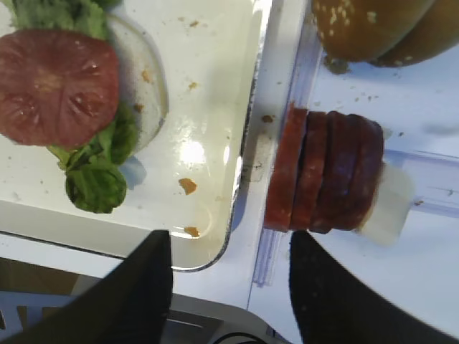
Prompt: Which vertical adjustment, up or down in the camera picture, aims the jaws straight at the tray located at 208,41?
Response: I'd say up.

Prompt: If the gripper moves 6 cm in the direction it points, is it still short of the tray located at 208,41, or not?
Response: Yes

Prompt: On which side, left or right, of the fingers is the tray located at 208,41?
Response: Pretty sure it's left.

